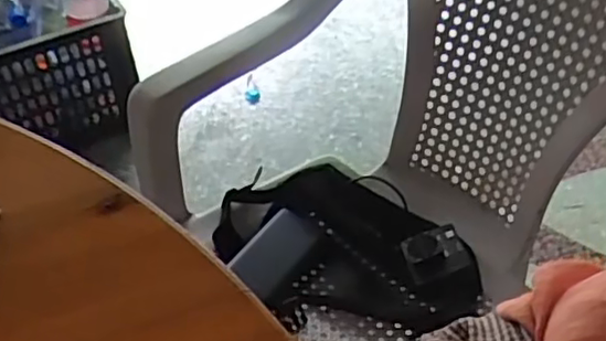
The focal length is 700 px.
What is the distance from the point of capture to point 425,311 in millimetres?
840

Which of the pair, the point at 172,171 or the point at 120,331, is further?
the point at 172,171

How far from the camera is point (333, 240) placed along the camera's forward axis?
3.032ft

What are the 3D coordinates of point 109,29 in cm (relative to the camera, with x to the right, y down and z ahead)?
(-37.4, -27.3, 140.1)

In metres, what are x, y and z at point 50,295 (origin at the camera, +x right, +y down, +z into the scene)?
(-0.151, 0.075, 0.420)

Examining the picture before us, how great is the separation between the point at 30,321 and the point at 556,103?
1.996 feet

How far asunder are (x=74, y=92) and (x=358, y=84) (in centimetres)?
66.6

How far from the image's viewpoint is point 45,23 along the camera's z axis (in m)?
1.422

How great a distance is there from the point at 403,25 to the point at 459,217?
1.100 metres

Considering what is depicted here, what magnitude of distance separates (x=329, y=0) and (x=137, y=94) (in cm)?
28.2

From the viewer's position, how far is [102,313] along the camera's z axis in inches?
16.14

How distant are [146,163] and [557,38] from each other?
0.493 metres

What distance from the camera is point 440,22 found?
2.792 feet

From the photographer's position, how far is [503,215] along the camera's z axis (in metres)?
0.896

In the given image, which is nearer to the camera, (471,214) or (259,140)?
(471,214)

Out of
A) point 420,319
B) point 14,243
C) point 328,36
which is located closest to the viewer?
point 14,243

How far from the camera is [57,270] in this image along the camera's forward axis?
434mm

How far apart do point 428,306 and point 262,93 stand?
959mm

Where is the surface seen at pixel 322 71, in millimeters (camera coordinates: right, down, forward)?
(52, -249, 1787)

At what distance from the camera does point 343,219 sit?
0.933 meters

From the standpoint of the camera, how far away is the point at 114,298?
41.7cm

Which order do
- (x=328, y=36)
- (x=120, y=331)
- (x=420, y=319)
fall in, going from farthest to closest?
1. (x=328, y=36)
2. (x=420, y=319)
3. (x=120, y=331)

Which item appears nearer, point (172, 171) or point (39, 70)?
point (172, 171)
